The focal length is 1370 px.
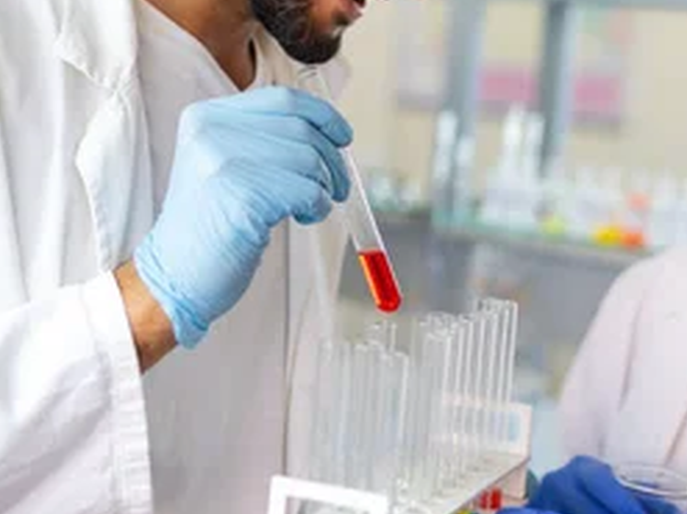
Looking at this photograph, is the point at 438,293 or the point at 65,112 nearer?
the point at 65,112

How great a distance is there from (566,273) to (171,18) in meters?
1.78

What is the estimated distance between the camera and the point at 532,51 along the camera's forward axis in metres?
5.72

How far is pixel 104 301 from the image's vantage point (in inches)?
45.8

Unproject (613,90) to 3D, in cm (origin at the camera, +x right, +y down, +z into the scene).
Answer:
(110, -68, 555)

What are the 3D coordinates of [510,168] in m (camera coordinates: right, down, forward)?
(0.40, -0.21, 3.27)

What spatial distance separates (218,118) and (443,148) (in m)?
1.92

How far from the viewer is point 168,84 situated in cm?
150

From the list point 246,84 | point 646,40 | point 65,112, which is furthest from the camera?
point 646,40

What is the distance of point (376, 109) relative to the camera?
591 cm

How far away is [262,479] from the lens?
5.05ft

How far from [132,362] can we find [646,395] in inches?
35.6

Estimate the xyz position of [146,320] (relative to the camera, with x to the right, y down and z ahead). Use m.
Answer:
(-0.17, 0.05, 1.17)

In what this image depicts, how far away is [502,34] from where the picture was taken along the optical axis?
5833 mm

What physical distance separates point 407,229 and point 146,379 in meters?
2.00

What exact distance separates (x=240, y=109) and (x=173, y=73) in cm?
26

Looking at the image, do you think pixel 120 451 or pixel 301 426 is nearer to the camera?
pixel 120 451

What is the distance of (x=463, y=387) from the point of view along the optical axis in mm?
1495

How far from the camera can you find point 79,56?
4.49ft

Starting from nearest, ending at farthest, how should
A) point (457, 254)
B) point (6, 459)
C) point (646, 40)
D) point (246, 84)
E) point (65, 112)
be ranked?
point (6, 459) < point (65, 112) < point (246, 84) < point (457, 254) < point (646, 40)

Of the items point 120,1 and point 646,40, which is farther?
point 646,40

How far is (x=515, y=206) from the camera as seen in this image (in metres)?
3.19

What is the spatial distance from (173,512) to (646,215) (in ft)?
6.14
